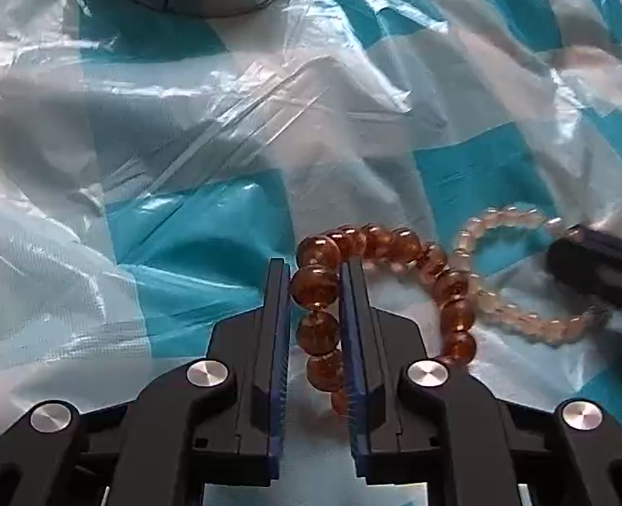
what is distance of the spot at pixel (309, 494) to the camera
about 12.4 cm
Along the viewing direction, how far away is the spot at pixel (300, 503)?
about 12.2 cm
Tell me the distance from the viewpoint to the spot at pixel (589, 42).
about 28.2 cm
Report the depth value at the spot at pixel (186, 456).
about 6.8 cm
